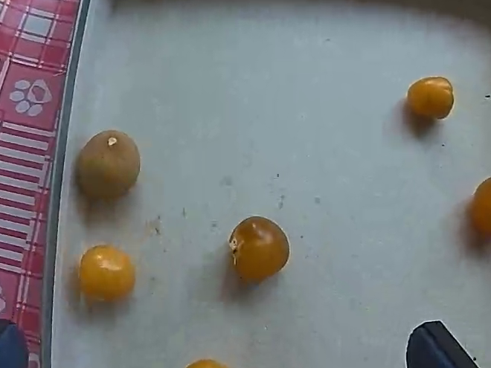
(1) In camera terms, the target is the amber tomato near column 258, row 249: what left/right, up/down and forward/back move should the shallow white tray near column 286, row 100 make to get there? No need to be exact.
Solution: 0.02m to the left; 0.06m down; 0.03m back
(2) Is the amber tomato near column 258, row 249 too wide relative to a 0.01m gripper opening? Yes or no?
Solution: yes
